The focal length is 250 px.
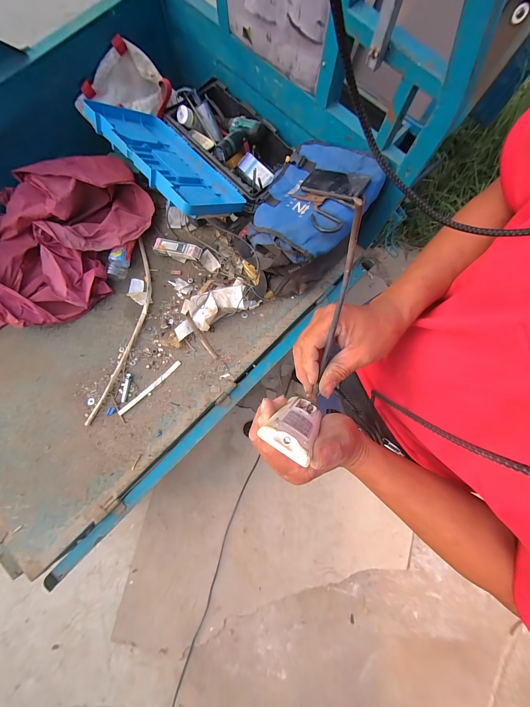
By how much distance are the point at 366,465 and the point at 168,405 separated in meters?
0.679

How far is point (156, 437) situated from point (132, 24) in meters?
1.237

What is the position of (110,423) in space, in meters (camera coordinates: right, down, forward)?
(-0.486, 0.219, 0.799)

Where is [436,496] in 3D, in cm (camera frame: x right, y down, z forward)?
(19.2, 16.1, 28.6)

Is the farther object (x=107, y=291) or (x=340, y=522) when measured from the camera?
(x=340, y=522)

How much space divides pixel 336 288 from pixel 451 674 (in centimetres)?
172.7

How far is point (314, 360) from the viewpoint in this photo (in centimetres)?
27.4

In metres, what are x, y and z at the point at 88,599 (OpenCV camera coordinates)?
(-0.829, 1.156, 1.200)

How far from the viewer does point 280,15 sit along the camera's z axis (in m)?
0.572

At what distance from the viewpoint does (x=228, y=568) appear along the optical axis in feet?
4.024

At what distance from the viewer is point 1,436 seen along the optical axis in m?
0.797

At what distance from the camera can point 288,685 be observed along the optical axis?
1.167 m

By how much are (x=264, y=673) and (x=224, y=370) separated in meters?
1.424

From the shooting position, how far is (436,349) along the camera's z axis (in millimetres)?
279

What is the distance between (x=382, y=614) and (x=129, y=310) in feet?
5.637

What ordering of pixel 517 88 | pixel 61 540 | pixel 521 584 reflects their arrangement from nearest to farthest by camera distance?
pixel 521 584
pixel 61 540
pixel 517 88

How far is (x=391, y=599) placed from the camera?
1.175 m

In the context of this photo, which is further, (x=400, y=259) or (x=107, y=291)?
(x=400, y=259)

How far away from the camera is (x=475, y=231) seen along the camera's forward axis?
20.2 cm

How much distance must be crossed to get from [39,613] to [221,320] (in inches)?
65.99

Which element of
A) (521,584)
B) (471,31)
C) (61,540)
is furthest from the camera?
(61,540)

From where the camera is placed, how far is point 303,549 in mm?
1245

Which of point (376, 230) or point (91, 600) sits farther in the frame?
point (91, 600)
